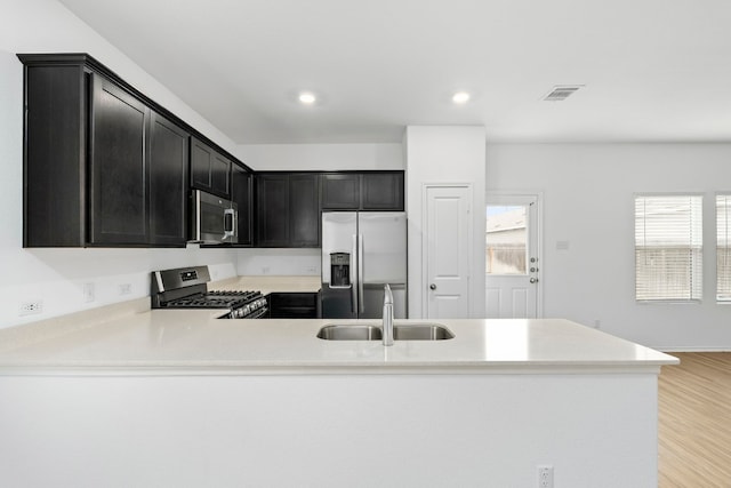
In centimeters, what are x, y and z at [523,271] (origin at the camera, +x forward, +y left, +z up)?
(509, -205, -36)

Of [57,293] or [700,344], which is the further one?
[700,344]

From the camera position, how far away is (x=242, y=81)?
317 cm

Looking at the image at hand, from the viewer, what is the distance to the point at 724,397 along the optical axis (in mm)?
3631

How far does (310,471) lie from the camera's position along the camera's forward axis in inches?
66.7

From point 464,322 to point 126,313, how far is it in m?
2.26

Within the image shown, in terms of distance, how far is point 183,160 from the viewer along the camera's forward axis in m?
2.77

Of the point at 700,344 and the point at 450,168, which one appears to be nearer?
the point at 450,168

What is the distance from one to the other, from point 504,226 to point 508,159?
87 cm

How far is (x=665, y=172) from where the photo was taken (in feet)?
16.7

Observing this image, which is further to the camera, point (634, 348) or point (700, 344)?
point (700, 344)

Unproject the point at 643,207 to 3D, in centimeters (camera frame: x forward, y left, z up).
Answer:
(513, -364, 48)

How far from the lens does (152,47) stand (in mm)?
2615

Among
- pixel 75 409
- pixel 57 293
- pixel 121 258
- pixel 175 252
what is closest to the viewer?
pixel 75 409

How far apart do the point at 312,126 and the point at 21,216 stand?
2.89 m

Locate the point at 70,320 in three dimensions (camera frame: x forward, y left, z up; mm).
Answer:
(2170, 1633, -423)

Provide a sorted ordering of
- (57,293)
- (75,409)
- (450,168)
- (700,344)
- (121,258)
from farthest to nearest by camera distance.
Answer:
(700,344) > (450,168) > (121,258) > (57,293) > (75,409)

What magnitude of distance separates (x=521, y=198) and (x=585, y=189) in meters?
0.84

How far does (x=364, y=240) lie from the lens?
4.01 meters

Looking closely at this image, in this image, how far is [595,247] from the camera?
5.09m

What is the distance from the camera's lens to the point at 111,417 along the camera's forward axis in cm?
167

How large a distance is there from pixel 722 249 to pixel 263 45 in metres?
6.05

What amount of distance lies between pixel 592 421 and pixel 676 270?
4.62 m
